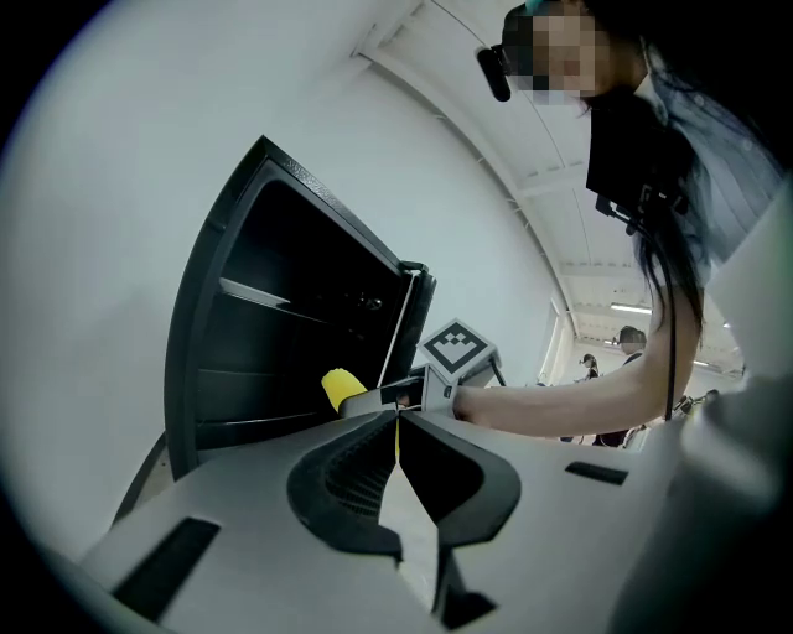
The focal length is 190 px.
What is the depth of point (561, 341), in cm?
337.2
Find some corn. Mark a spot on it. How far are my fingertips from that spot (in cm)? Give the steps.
Where the fingertips would meet: pixel (410, 402), depth ≈ 11.0 cm
Corn: pixel (341, 388), depth ≈ 24.1 cm
Ahead = object depth − fingertip depth = 24.1 − 11.0 = 13.1 cm
Right of the fingertips ≈ -8.5 cm
Down from the fingertips ≈ 4.5 cm
Total distance = √(ahead² + right² + down²) = √(13.1² + (-8.5)² + 4.5²) = 16.3 cm
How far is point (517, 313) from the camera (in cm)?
206.9
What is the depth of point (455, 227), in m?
1.361
